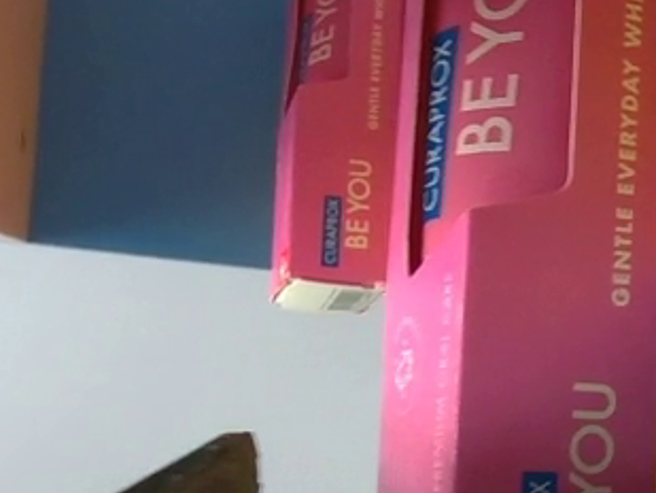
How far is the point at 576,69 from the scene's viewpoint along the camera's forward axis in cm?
11.9

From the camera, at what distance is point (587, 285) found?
0.114 m

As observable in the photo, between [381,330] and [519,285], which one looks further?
[381,330]

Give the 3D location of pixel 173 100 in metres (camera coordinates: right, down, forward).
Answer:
(-0.061, -0.058, 0.365)

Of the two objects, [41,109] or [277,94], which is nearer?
[41,109]

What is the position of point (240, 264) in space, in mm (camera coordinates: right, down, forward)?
(-36, 9, 374)

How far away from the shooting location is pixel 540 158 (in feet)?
0.396

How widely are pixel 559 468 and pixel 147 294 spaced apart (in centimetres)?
59.0

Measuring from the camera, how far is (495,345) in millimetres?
111

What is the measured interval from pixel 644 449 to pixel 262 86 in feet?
0.950

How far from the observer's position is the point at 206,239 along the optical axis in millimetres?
370

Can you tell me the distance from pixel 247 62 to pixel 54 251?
12.78 inches

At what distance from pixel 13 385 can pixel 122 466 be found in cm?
14.3

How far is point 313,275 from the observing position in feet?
0.838

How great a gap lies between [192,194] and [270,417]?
18.02 inches

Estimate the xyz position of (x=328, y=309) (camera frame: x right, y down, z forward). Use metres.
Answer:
(0.000, 0.021, 0.282)

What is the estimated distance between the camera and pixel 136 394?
75.6cm

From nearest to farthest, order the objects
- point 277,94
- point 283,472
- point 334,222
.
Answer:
point 334,222
point 277,94
point 283,472

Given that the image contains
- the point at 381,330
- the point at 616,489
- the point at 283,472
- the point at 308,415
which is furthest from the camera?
the point at 283,472

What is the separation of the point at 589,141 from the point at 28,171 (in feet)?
0.866

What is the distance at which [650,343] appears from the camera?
113mm

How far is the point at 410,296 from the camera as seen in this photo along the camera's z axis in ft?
0.434
